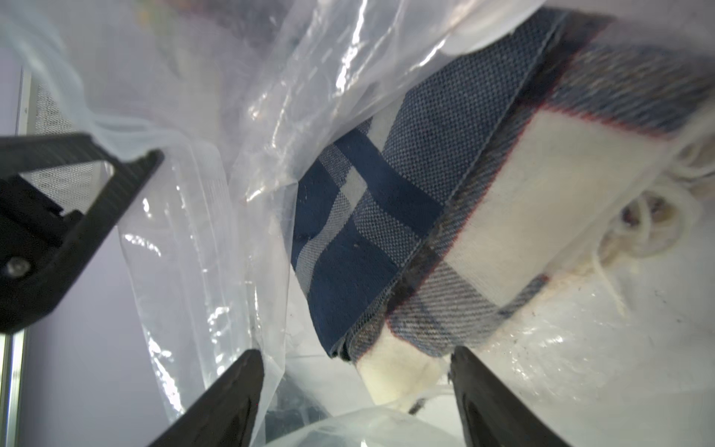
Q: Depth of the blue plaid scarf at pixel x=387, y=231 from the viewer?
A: 15.8 cm
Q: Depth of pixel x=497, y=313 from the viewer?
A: 12.4 cm
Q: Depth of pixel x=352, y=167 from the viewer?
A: 18.7 cm
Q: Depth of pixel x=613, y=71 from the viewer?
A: 9.1 cm
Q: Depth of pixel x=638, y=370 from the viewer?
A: 14.8 cm
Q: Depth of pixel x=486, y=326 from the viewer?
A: 12.7 cm
